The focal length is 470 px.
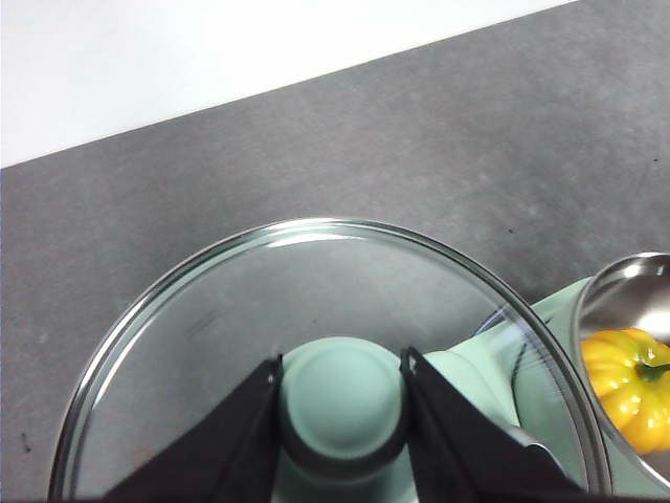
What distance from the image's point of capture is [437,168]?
0.521 metres

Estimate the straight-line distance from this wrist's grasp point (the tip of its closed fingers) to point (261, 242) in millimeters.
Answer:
63

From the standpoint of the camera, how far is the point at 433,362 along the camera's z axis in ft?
0.970

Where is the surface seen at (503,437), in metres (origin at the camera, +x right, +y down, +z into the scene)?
(0.027, 0.031, 0.080)

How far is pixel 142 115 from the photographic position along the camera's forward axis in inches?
19.76

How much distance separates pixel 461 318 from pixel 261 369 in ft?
0.999

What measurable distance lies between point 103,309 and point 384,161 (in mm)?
312

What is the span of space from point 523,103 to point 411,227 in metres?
0.247

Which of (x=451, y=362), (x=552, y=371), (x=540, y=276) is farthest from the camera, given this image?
(x=540, y=276)

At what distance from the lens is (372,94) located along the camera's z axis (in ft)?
1.890

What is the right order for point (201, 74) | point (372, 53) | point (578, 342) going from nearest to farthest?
1. point (578, 342)
2. point (201, 74)
3. point (372, 53)

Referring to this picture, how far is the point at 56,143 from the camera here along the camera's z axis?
1.560ft

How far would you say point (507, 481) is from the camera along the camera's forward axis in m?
0.069

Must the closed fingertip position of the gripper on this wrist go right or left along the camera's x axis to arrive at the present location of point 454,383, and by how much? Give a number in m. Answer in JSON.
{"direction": "right", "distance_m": 0.064}

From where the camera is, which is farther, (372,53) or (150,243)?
(372,53)

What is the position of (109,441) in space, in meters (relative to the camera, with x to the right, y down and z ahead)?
(-0.067, 0.054, 0.137)

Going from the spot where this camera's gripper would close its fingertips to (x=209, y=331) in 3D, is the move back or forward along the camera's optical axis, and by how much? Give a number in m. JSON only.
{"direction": "forward", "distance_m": 0.034}

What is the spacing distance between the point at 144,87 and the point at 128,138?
63 mm

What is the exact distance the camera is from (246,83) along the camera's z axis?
1.757ft

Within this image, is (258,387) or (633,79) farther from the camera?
(633,79)

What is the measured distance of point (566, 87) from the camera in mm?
611

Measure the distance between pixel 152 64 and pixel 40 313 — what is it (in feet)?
0.808

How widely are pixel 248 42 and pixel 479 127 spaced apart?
276mm

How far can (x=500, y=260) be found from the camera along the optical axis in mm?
466

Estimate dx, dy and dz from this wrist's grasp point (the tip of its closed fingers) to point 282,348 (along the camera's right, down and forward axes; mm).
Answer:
(-25, 8, 64)

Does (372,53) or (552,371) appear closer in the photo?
(552,371)

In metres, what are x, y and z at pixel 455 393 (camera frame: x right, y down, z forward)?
(0.023, 0.028, 0.096)
